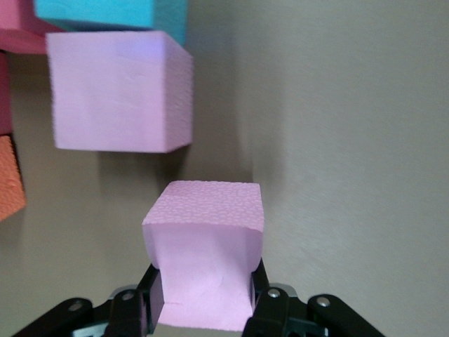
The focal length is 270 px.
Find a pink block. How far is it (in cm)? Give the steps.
Pixel: (203, 227)
Edges: (149, 253), (260, 257)
Size in pixels = √((260 − 149)² + (257 − 253)²) = 111 px
Physical size ≈ 5.7 cm
Depth = focal length × physical size / size in pixels = 270 × 5.7 / 111 = 13.9 cm
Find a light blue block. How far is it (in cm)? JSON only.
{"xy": [75, 15], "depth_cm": 13.3}
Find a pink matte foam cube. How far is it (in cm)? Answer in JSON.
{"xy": [22, 31], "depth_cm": 14.0}
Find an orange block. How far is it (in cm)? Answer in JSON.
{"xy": [12, 201], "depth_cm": 21.1}
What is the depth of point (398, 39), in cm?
17.3
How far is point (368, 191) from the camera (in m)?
0.194
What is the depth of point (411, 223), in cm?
19.5
